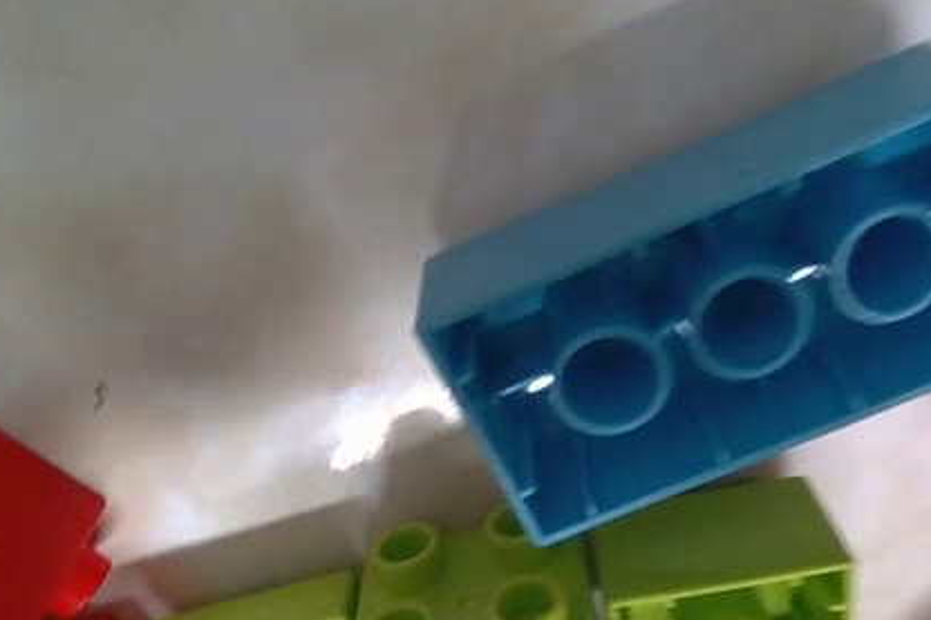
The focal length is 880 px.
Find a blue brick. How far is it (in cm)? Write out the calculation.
Position in the image: (838, 256)
Opposite edges: (693, 146), (816, 432)
Span in pixels = √((816 - 693)² + (432 - 146)²) = 311 px
Real span ≈ 3.5 cm
Depth = focal length × real span / span in pixels = 880 × 3.5 / 311 = 9.9 cm
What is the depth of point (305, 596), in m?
0.122
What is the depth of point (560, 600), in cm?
10.6
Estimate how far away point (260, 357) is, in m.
0.114
